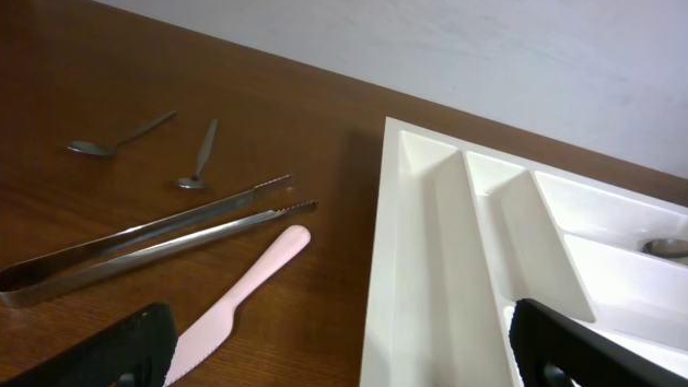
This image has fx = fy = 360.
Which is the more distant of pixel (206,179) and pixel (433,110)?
pixel (433,110)
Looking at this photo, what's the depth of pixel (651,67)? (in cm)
about 52.5 centimetres
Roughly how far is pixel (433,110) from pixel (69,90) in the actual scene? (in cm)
about 48.2 centimetres
